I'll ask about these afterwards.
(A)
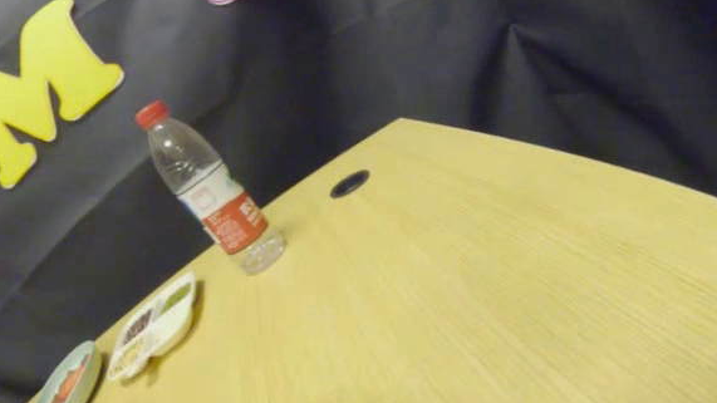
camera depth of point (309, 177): 70 cm.
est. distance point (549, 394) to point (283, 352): 20 cm.
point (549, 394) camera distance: 15 cm.
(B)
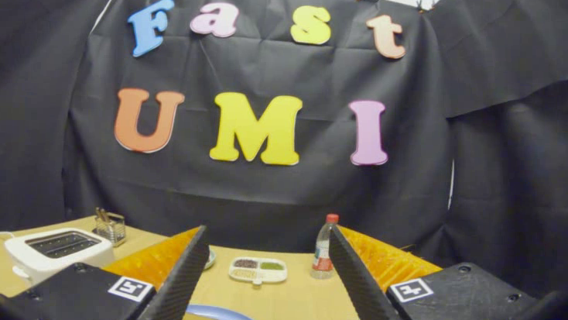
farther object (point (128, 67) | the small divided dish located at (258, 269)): Point (128, 67).
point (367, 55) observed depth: 103 cm.
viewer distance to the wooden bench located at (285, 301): 50 cm.
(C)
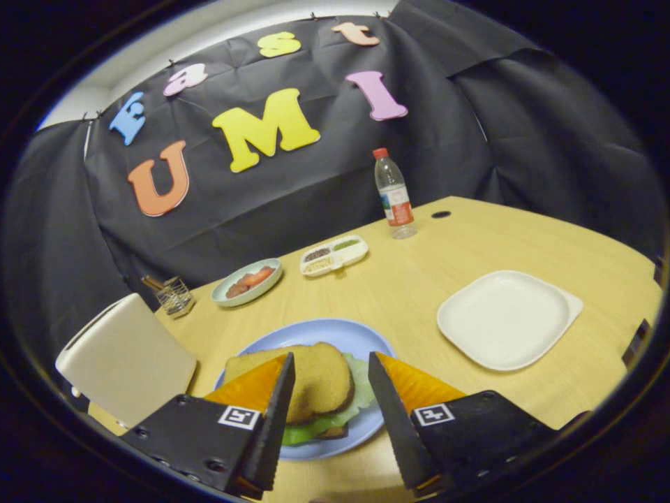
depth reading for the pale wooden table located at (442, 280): 30 cm.
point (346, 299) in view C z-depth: 34 cm.
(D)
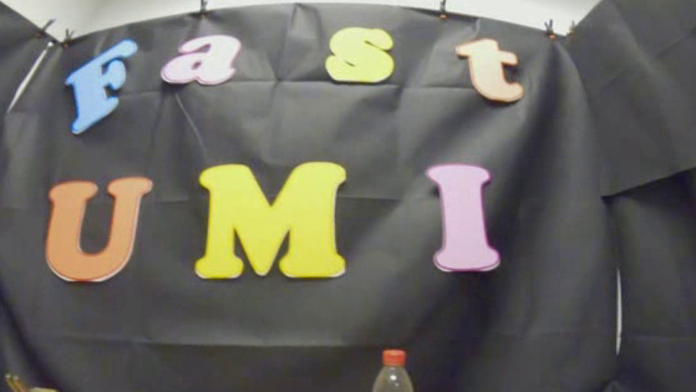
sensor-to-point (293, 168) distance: 100 cm.
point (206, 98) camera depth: 107 cm.
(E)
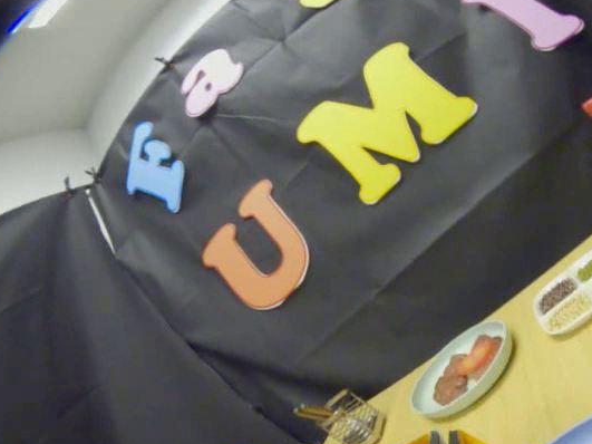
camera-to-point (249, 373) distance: 99 cm.
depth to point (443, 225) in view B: 95 cm.
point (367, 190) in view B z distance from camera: 103 cm.
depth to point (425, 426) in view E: 43 cm.
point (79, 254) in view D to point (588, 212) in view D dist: 135 cm.
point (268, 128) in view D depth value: 104 cm.
